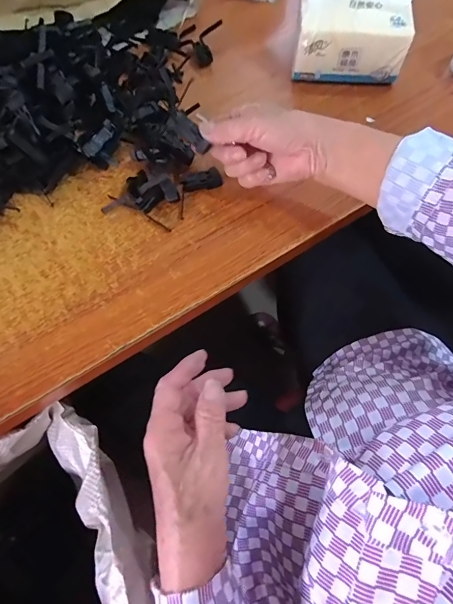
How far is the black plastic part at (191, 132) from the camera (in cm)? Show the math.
Endpoints: (169, 113), (209, 150)
Physical span ≈ 5.3 cm
Apparent span = sqrt((209 - 169)^2 + (150 - 113)^2) = 54 px
Focal length ≈ 380 px
Distance = focal length * physical span / apparent span = 380 * 5.3 / 54 = 37.3 cm
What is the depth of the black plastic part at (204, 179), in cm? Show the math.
Endpoints: (181, 184), (221, 175)
Physical span ≈ 4.8 cm
Apparent span = sqrt((221 - 181)^2 + (184 - 175)^2) = 41 px
Distance = focal length * physical span / apparent span = 380 * 4.8 / 41 = 44.5 cm
